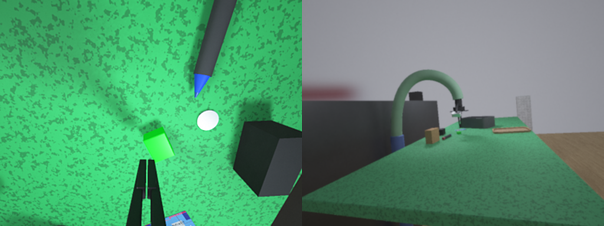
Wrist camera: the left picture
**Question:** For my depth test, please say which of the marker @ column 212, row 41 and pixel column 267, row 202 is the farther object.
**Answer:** pixel column 267, row 202

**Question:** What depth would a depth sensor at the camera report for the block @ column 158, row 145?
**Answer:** approximately 127 mm

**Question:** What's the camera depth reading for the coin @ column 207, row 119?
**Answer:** approximately 134 mm

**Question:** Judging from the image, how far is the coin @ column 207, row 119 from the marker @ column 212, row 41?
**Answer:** approximately 80 mm

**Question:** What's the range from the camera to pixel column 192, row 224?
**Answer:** approximately 199 mm

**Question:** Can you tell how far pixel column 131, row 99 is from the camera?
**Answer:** approximately 126 mm

